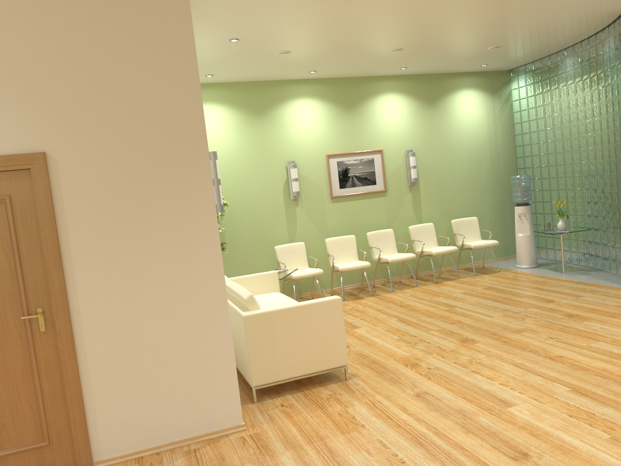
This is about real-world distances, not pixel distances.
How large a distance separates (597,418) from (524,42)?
5569 mm

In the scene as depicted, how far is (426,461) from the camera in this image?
3242mm

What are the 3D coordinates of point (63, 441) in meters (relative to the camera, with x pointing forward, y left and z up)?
(3.55, 1.63, -1.38)

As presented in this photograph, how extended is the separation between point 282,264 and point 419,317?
237cm

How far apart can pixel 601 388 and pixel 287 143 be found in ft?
18.2

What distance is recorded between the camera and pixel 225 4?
465cm

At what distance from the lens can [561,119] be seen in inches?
334

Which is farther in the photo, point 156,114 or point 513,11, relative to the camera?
point 513,11

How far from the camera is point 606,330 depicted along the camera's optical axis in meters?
5.24

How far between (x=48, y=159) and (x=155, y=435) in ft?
6.53

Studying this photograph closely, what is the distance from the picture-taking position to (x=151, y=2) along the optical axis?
142 inches

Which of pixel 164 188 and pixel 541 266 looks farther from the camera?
pixel 541 266

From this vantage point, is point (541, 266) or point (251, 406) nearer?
point (251, 406)

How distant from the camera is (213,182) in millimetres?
4214

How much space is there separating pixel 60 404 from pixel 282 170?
17.3 ft

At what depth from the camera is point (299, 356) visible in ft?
14.9

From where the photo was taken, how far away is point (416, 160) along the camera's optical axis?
900 cm

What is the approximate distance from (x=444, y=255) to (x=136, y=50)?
21.2 ft

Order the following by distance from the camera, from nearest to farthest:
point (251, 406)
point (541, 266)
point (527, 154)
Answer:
point (251, 406) → point (541, 266) → point (527, 154)

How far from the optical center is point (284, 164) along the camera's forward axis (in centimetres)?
823

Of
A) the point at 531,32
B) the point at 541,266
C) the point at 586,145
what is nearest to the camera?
the point at 531,32

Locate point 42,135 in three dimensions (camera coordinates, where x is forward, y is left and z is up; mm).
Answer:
(3415, 1704, 622)

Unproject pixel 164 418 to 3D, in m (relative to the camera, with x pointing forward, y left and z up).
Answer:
(3.76, 1.02, -1.29)
